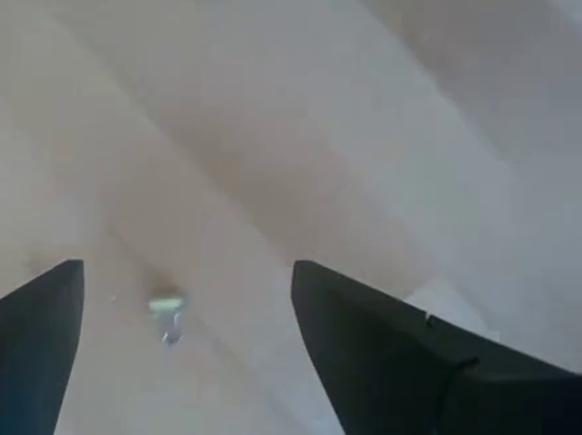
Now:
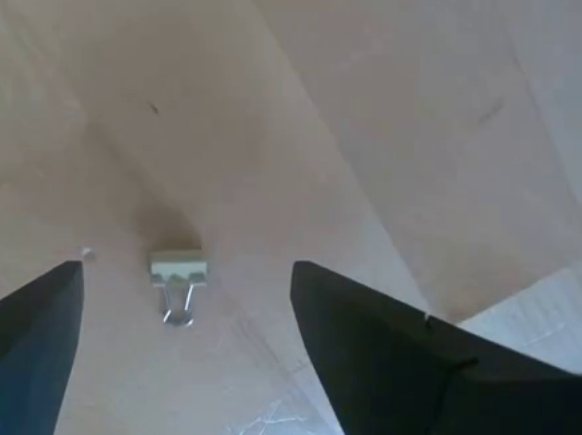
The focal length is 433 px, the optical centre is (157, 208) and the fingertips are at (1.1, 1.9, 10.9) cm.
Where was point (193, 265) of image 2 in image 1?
[176, 301]
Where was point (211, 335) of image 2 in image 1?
[194, 353]
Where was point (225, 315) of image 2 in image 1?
[205, 338]
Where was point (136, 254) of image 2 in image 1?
[140, 299]
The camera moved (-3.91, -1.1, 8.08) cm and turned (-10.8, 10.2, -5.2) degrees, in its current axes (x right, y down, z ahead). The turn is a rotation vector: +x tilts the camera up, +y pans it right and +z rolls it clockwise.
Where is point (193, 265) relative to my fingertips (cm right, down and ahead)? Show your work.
Match in image 1: (176, 301)
Lens distortion: small
Corrected for the turn = (176, 301) rotated by (10.8, -10.2, 5.2) degrees = (94, 216)
Shift in x = 94 − 193 = -99 px
Pixels from centre = 94 − 157 = -63 px
Depth = (focal length × move right − pixels from centre × move ahead) / shift = (433 × (-3.91) − (-63) × 8.08) / (-99) = (-1693.03 − (-509.04)) / (-99) = -1183.99 / (-99) = 12.0 cm
Right of the camera = (x − centre x) × depth / focal length = (193 − 157) × 12.0 / 433 = 1.0 cm
Down from the camera = (y − centre y) × depth / focal length = (265 − 208) × 12.0 / 433 = 1.6 cm
From the fingertips = (right, down, depth) − fingertips = (1.0, 1.6, 12.0) − (1.1, 1.9, 10.9) = (-0.1, -0.3, 1.1) cm
If I closed now, would that point be between the fingertips? maybe
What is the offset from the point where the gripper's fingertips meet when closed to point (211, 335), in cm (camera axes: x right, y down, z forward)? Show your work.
Match in image 1: (194, 353)
Lens distortion: small
Corrected for the turn = (194, 353) rotated by (10.8, -10.2, 5.2) degrees = (107, 266)
Shift in x = 107 − 211 = -104 px
Pixels from centre = 107 − 157 = -50 px
Depth = (focal length × move right − pixels from centre × move ahead) / shift = (433 × (-3.91) − (-50) × 8.08) / (-104) = (-1693.03 − (-404)) / (-104) = -1289.03 / (-104) = 12.4 cm
Right of the camera = (x − centre x) × depth / focal length = (211 − 157) × 12.4 / 433 = 1.5 cm
Down from the camera = (y − centre y) × depth / focal length = (335 − 208) × 12.4 / 433 = 3.6 cm
From the fingertips = (right, down, depth) − fingertips = (1.5, 3.6, 12.4) − (1.1, 1.9, 10.9) = (0.4, 1.7, 1.5) cm
If I closed now, would that point be between the fingertips? no
